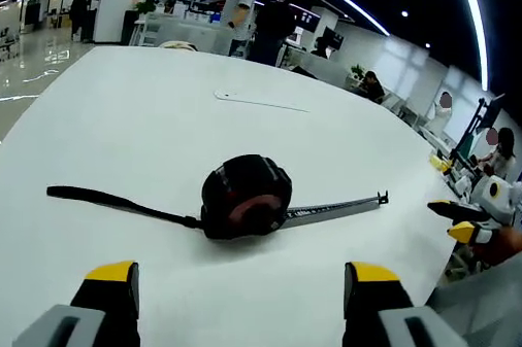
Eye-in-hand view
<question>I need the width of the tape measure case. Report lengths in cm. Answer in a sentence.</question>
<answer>Side to side, the width of the tape measure case is about 8.5 centimetres.</answer>
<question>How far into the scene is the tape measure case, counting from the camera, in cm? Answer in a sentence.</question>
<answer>The tape measure case lies at roughly 17.8 centimetres from the camera.</answer>
